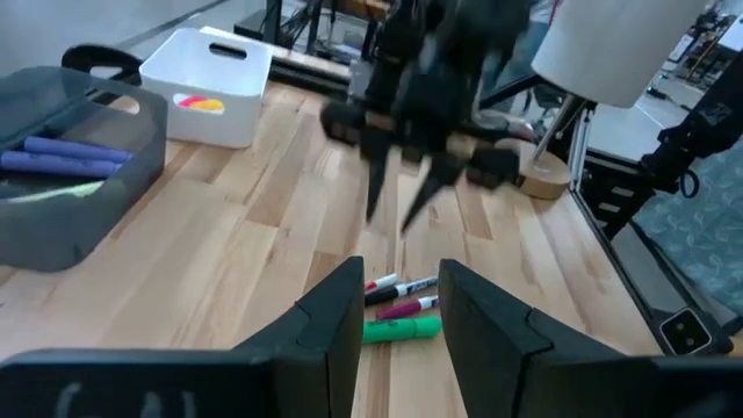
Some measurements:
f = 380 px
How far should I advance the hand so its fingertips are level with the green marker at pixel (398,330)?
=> 18.3 cm
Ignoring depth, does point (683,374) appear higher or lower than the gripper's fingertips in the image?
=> Lower
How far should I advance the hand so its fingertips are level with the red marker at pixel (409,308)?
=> 21.4 cm
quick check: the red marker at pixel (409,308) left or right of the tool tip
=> Right
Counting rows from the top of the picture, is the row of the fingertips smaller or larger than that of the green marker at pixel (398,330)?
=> Smaller
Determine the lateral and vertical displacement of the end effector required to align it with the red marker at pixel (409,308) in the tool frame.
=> Right 2.3 cm, then down 15.6 cm
